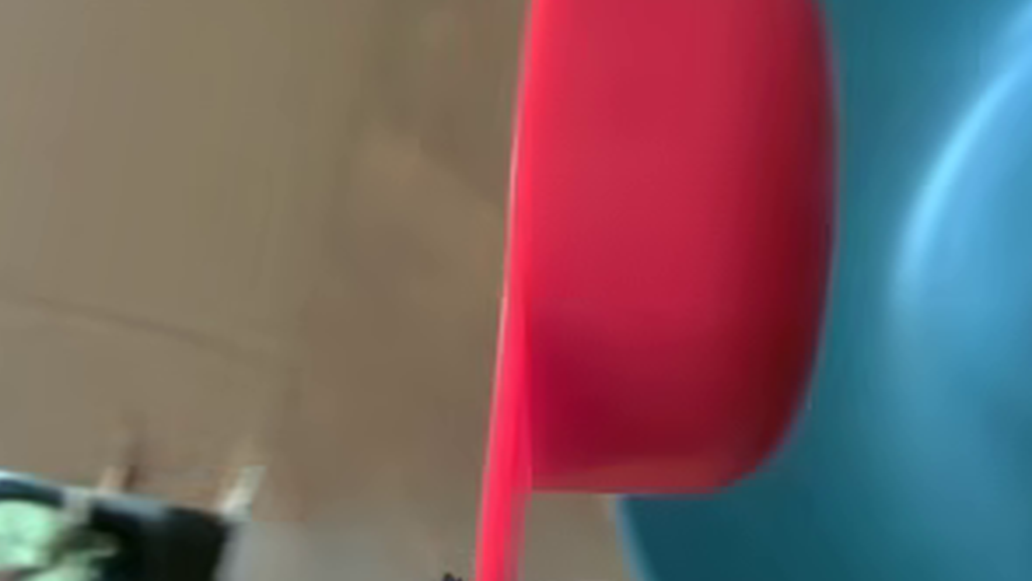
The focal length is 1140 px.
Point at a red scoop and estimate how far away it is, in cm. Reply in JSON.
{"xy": [676, 92], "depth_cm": 9.8}
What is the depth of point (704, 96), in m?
0.10
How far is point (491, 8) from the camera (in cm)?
69.5
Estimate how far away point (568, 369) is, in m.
0.10
